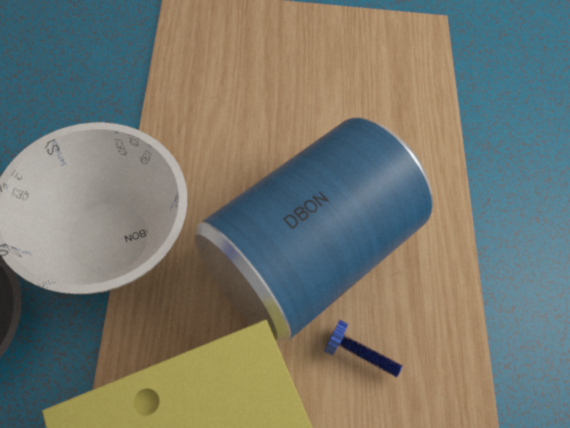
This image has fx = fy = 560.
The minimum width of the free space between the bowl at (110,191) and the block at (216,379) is 0.04 m.
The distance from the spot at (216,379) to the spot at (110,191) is 0.14 m.
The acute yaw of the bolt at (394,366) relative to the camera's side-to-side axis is 28 degrees.
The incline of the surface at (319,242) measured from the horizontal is 25 degrees.
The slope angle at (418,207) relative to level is 57 degrees.
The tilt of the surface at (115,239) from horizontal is 0 degrees.
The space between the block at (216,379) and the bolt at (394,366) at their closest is 0.03 m.
